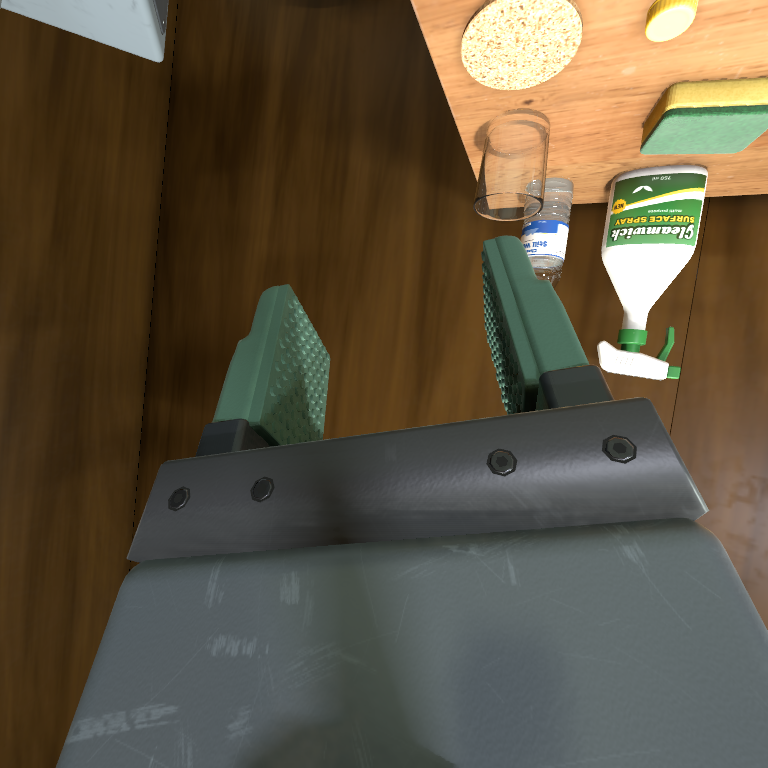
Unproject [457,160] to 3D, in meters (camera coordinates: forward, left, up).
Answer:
(0.702, -0.138, 0.418)

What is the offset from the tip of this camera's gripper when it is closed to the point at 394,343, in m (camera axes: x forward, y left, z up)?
(0.627, -0.018, 0.055)

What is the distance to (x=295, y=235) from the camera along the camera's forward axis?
2.800ft

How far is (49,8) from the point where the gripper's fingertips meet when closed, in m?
0.324

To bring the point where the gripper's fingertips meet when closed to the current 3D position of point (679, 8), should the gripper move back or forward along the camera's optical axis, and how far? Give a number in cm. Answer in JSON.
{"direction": "forward", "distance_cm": 14.2}

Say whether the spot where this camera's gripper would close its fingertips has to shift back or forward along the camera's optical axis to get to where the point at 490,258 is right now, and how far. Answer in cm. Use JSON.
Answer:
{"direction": "back", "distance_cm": 2.6}

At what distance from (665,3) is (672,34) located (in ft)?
0.086

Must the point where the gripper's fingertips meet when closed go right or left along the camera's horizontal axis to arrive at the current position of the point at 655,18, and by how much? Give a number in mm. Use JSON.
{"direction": "right", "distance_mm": 199}

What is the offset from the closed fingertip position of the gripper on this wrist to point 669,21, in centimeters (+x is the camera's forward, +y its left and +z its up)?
(15.2, -21.0, 24.6)

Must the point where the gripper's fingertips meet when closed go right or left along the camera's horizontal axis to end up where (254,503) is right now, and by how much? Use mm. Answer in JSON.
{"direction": "left", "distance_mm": 27}

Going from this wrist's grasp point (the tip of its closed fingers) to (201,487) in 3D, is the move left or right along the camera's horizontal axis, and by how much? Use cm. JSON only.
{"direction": "left", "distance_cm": 3.9}

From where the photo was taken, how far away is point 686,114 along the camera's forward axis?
0.347m

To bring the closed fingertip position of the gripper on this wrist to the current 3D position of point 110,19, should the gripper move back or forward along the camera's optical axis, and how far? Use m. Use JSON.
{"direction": "forward", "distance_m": 0.114}

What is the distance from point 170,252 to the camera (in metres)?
1.023

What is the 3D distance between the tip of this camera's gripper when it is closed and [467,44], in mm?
346

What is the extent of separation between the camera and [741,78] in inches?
13.28

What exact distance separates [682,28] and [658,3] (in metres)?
0.028

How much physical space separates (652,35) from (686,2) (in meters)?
0.026

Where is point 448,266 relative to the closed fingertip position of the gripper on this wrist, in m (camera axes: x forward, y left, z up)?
(0.581, -0.118, 0.196)

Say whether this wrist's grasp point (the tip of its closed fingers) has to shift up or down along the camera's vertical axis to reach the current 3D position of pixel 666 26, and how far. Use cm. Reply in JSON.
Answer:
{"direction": "up", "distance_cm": 24.6}
